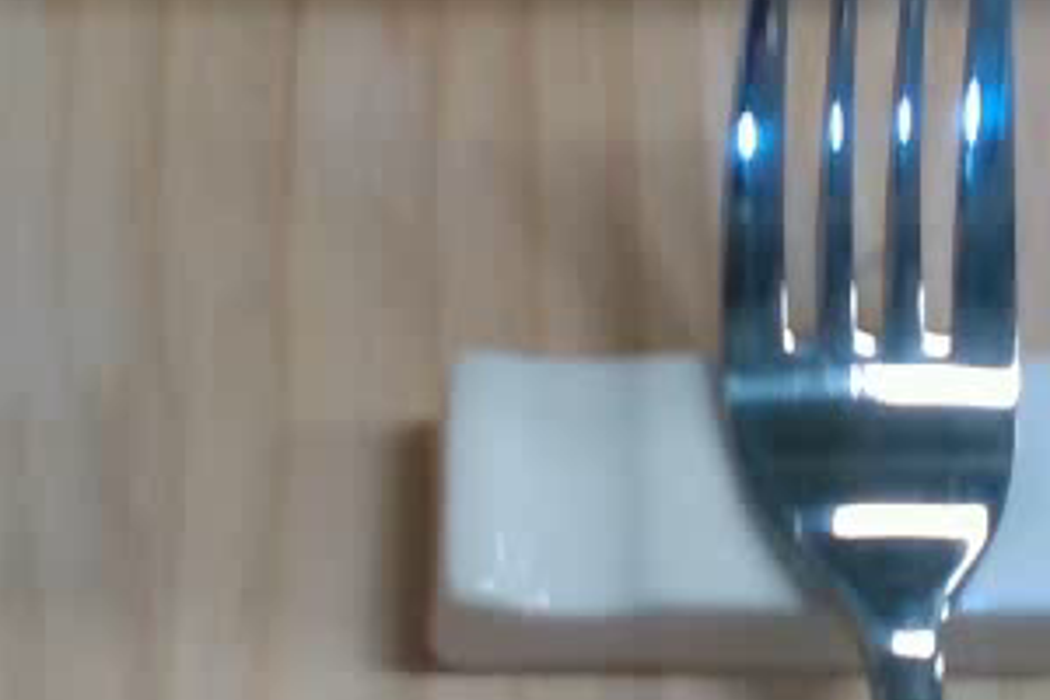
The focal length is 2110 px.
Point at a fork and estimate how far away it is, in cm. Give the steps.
Location: (873, 442)
Edge pixels: (754, 504), (1002, 504)
Span in pixels = 1002 - 754 = 248 px
Real span ≈ 2.7 cm
Distance = focal length · real span / span in pixels = 2110 · 2.7 / 248 = 23.0 cm
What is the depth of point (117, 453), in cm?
24.7
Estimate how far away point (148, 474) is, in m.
0.25
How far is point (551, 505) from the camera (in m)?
0.23
